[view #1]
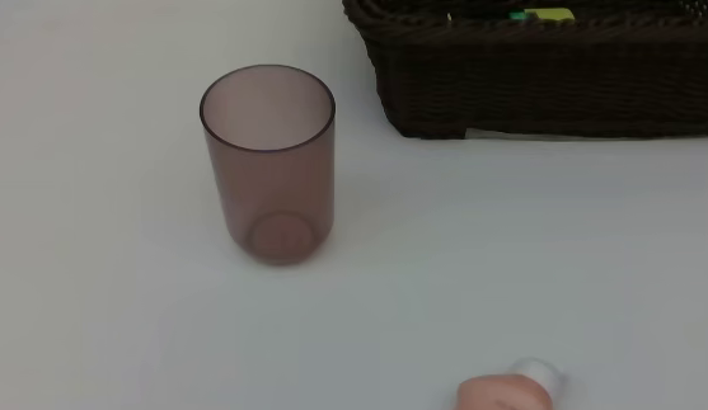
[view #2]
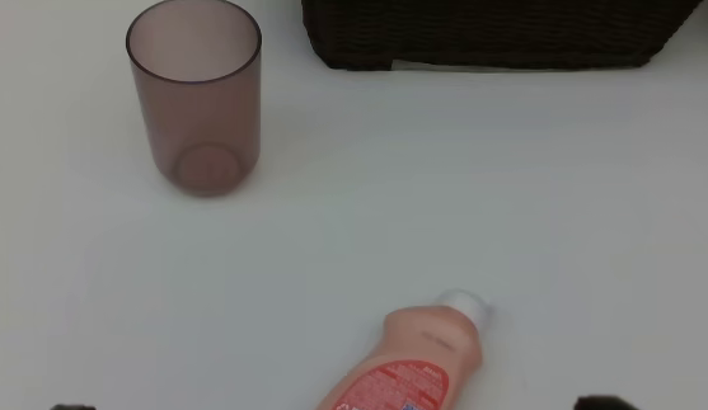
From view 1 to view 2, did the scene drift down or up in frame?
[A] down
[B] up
B
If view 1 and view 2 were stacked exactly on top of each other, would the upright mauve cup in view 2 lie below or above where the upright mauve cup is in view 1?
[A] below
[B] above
B
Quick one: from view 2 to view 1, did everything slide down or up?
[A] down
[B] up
A
